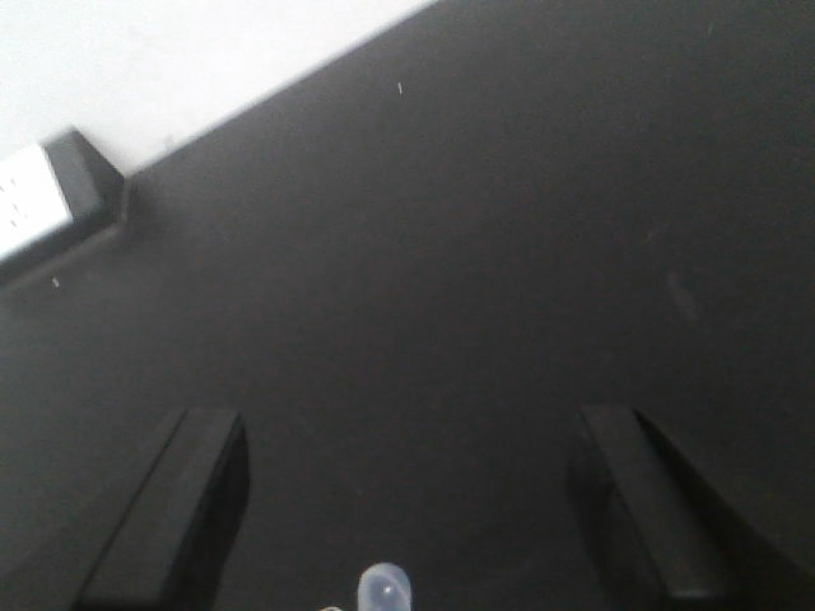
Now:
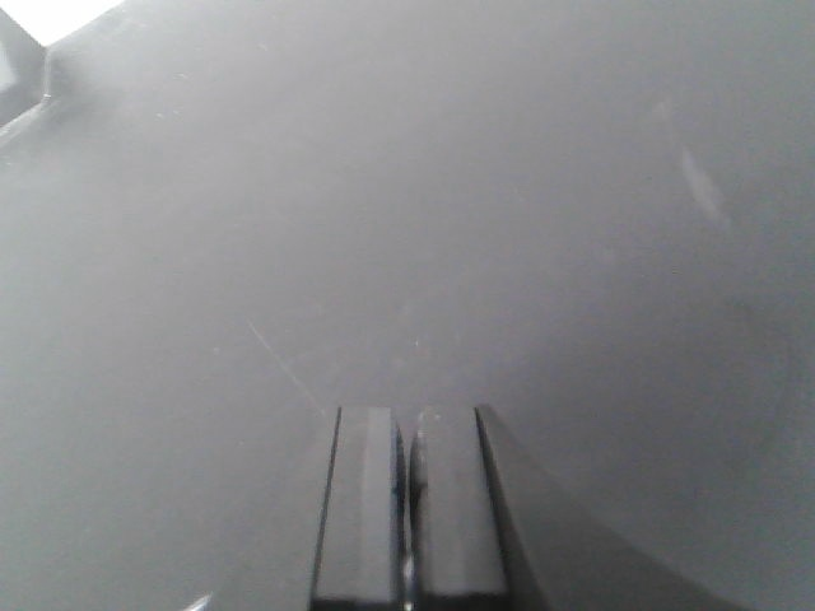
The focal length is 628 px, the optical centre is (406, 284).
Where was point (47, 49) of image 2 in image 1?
[126, 178]
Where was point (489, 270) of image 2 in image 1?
[505, 370]
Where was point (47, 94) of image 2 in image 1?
[124, 215]
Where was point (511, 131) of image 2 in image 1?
[523, 252]
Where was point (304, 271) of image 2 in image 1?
[345, 370]
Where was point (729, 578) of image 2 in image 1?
out of view
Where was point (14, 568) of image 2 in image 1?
out of view
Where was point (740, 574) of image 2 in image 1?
out of view
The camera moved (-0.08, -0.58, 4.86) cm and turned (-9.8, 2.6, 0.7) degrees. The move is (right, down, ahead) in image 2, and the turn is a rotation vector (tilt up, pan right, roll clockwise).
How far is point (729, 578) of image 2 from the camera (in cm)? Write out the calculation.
In image 1: out of view, so can't triangulate
Depth by eye ≈ 18.7 cm
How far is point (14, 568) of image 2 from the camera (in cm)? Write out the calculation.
In image 1: out of view, so can't triangulate
Depth by eye ≈ 27.4 cm
